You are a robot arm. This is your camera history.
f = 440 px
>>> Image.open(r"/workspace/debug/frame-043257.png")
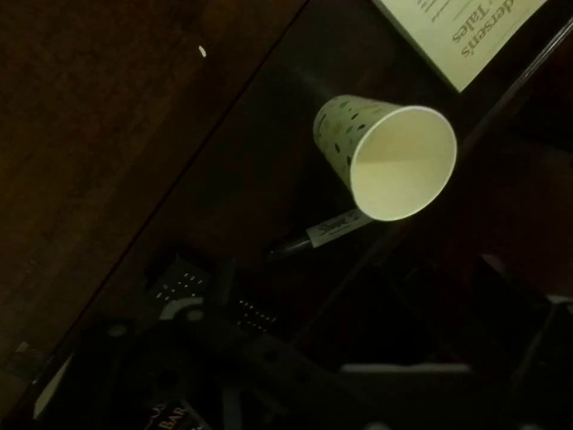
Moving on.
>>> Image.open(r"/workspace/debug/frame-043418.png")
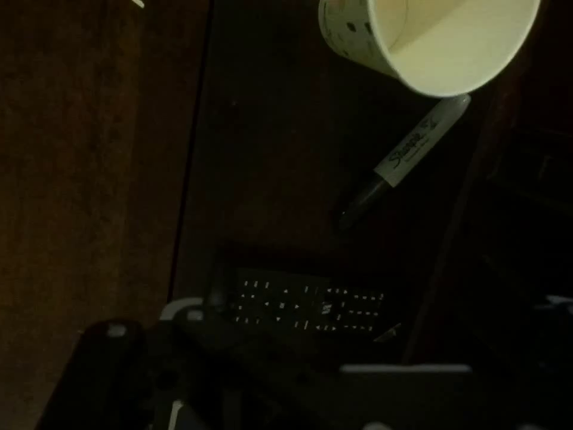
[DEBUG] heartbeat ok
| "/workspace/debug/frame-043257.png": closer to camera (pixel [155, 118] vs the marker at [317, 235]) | Pixel [155, 118] |
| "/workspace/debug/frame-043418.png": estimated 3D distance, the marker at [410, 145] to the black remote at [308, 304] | 144 mm |
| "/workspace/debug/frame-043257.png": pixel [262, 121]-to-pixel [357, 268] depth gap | 100 mm |
